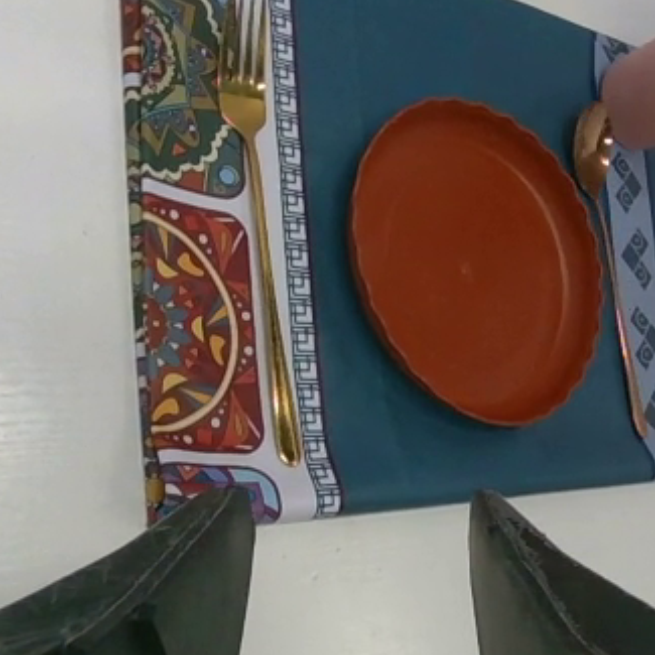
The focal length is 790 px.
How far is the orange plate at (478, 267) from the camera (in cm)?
41.7
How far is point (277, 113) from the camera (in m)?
0.369
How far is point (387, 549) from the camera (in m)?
0.381
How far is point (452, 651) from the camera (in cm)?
39.6
